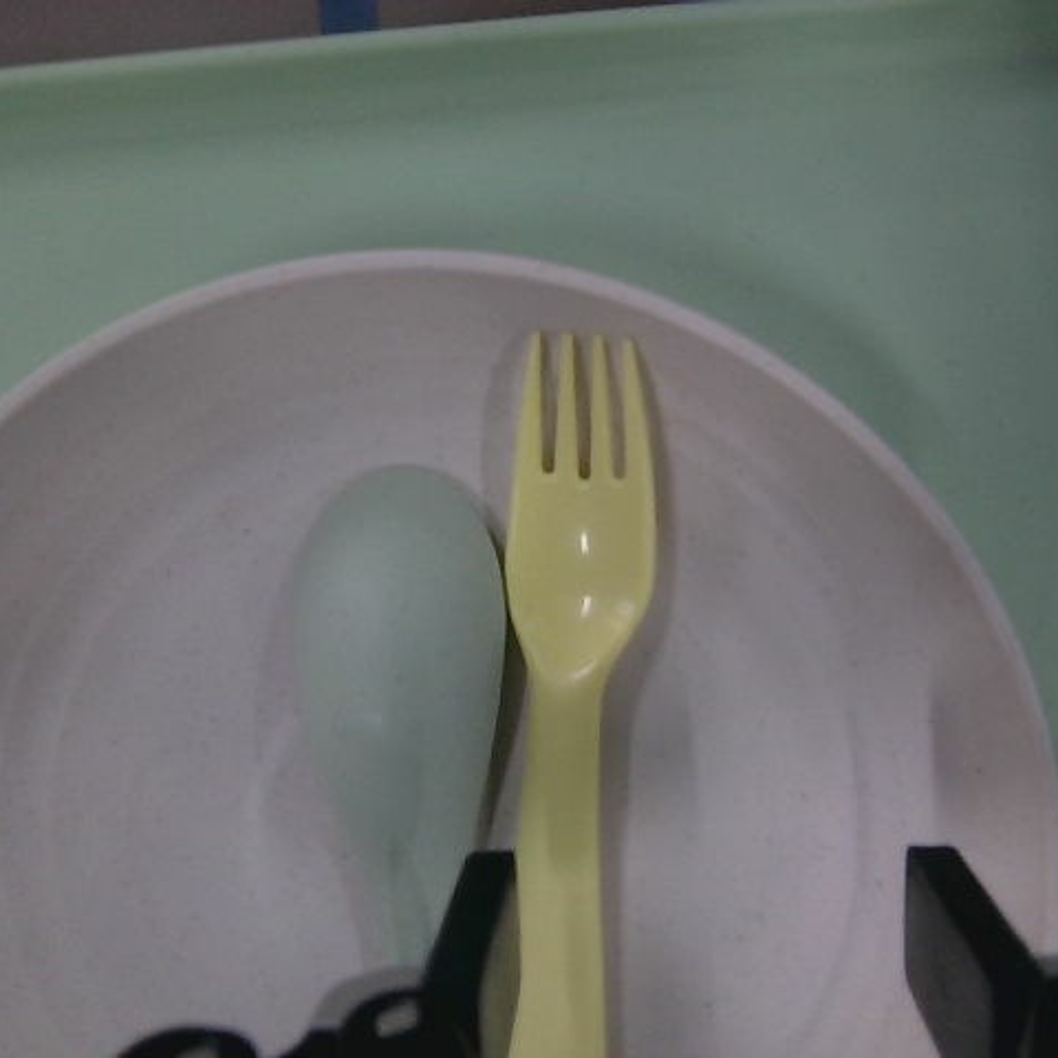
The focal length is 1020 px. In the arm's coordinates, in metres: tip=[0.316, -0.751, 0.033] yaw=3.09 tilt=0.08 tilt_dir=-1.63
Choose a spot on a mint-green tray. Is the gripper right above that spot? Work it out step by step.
Mint-green tray: pixel (1032, 230)
Spot straight below the gripper: (699, 846)
Offset right in the picture ≈ 0.059 m
Offset up in the picture ≈ 0.108 m
Picture right, in the arm's axes = (cos(yaw), sin(yaw)) = (cos(3.09), sin(3.09)) = (-0.999, 0.052)
Picture up, in the arm's axes = (-sin(yaw), cos(yaw)) = (-0.052, -0.999)
Move = offset right × picture right + offset up × picture up = 0.059 × (-0.999, 0.052) + 0.108 × (-0.052, -0.999) = (-0.065, -0.105) m
Goal = tip + move = (0.316, -0.751) + (-0.065, -0.105) = (0.251, -0.856) m
Length of the move = √((-0.065)² + (-0.105)²) = 0.123 m
Lined up (within 0.02 m)? 0.123 ≥ 0.02, so no
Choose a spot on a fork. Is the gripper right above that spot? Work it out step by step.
Fork: pixel (580, 538)
Spot straight below the gripper: (699, 846)
Offset right in the picture ≈ -0.019 m
Offset up in the picture ≈ 0.057 m
Picture right, in the arm's axes = (cos(yaw), sin(yaw)) = (cos(3.09), sin(3.09)) = (-0.999, 0.052)
Picture up, in the arm's axes = (-sin(yaw), cos(yaw)) = (-0.052, -0.999)
Move = offset right × picture right + offset up × picture up = -0.019 × (-0.999, 0.052) + 0.057 × (-0.052, -0.999) = (0.016, -0.058) m
Goal = tip + move = (0.316, -0.751) + (0.016, -0.058) = (0.332, -0.809) m
Length of the move = √(0.016² + (-0.058)²) = 0.060 m
Lined up (within 0.02 m)? 0.060 ≥ 0.02, so no
